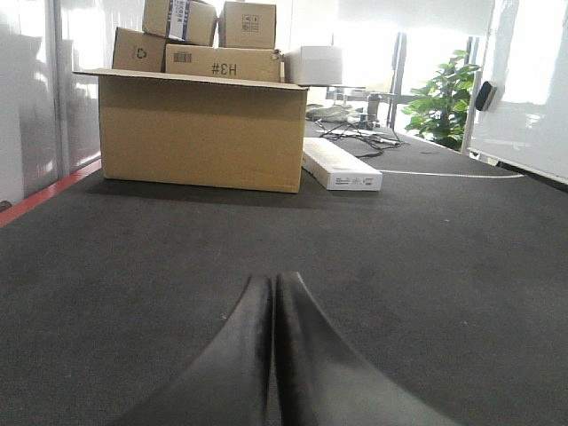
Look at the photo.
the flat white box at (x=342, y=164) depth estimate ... 114.4 cm.
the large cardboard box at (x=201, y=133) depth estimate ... 96.0 cm.
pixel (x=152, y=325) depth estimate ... 45.4 cm.
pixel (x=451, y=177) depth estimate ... 132.9 cm.
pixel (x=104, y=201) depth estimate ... 85.1 cm.
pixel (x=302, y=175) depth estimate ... 120.3 cm.
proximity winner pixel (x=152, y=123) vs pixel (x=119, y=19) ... Pixel (x=152, y=123).
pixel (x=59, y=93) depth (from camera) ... 101.2 cm.
